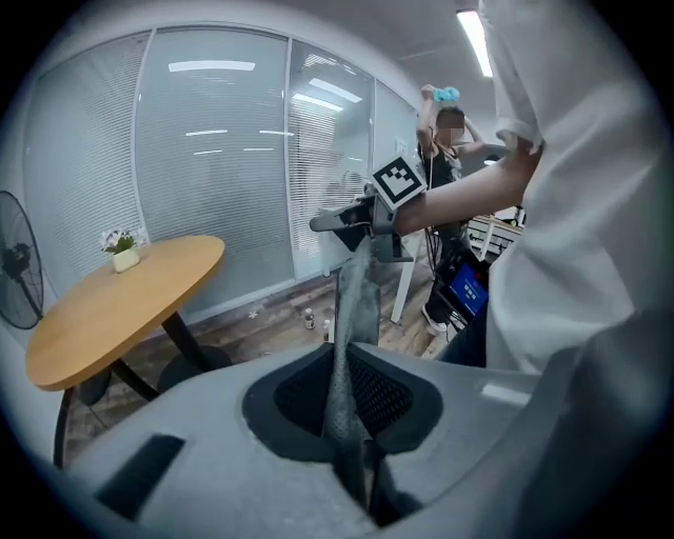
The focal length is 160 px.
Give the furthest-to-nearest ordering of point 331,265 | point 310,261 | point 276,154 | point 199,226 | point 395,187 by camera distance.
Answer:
point 331,265, point 310,261, point 276,154, point 199,226, point 395,187

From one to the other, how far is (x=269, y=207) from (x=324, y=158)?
0.709 meters

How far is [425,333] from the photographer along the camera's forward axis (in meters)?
1.084

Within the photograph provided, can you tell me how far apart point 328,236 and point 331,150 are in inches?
34.64

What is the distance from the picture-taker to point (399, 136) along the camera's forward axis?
6.102 feet

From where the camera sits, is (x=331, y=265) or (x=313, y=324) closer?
(x=313, y=324)

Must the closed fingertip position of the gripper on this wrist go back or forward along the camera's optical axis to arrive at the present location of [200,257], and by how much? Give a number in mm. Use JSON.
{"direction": "forward", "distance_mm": 353}

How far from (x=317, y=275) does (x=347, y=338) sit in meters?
1.707

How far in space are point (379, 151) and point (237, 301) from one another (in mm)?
2334

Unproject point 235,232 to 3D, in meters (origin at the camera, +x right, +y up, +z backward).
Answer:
(-0.780, 0.252, -1.084)

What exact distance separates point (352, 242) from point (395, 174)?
0.487 feet

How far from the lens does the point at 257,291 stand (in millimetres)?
1394

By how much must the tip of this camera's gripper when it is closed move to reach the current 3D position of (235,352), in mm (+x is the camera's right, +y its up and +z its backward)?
(-705, -546, -788)

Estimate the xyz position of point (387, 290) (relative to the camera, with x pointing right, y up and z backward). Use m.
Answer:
(0.516, -0.261, -1.591)

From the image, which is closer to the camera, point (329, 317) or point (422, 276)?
point (329, 317)

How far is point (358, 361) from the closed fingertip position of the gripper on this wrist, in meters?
0.024

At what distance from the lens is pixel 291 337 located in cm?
106.0

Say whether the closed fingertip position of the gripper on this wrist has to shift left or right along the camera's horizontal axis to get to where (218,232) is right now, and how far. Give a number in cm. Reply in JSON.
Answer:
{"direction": "left", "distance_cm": 88.2}

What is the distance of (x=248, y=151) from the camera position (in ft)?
2.999

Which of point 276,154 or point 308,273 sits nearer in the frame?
point 276,154

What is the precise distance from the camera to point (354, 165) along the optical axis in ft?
5.191

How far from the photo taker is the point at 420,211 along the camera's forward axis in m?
0.216

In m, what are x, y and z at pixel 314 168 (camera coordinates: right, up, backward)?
(-0.208, 0.875, -1.309)

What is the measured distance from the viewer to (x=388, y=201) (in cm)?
20.4

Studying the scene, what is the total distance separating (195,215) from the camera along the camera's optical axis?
0.850 metres

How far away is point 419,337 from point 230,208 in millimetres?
1697

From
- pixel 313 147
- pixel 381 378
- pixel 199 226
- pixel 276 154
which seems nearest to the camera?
pixel 381 378
